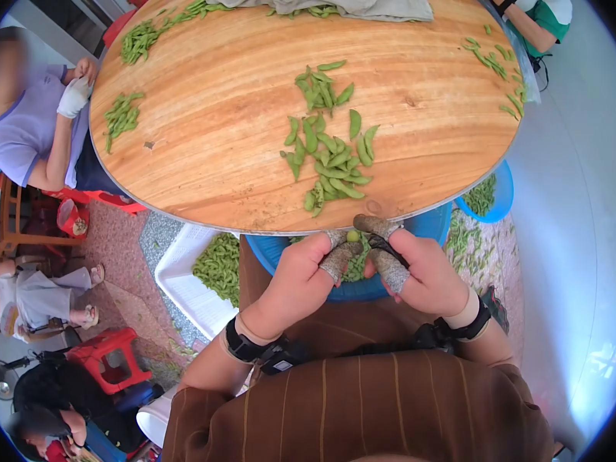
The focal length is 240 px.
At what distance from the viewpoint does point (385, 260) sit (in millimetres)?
228

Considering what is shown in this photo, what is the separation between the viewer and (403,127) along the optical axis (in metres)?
0.292

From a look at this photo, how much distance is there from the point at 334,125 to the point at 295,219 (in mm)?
138

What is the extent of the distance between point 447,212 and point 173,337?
1387 millimetres

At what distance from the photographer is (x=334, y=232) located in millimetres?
251

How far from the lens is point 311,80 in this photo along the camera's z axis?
0.297 metres

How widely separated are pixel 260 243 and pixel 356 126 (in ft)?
0.865

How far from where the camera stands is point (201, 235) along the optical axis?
862 millimetres

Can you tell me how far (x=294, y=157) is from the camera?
0.914ft

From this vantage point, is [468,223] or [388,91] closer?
[388,91]

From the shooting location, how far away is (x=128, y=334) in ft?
3.557

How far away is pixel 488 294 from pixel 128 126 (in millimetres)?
1583

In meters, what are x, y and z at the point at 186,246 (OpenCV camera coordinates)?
(-0.471, 0.061, 0.835)

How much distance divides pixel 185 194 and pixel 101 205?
1.451m

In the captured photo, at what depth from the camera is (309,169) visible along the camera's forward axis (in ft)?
0.970

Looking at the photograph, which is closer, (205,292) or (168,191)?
(168,191)

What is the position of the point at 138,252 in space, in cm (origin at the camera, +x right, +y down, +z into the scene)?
(-97.3, 13.0, 111.0)

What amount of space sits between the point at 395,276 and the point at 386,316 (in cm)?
14.5

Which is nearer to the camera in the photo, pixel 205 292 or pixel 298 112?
pixel 298 112

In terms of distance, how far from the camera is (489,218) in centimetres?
101.3

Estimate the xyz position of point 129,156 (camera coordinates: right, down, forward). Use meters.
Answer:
(-0.316, -0.130, 0.316)
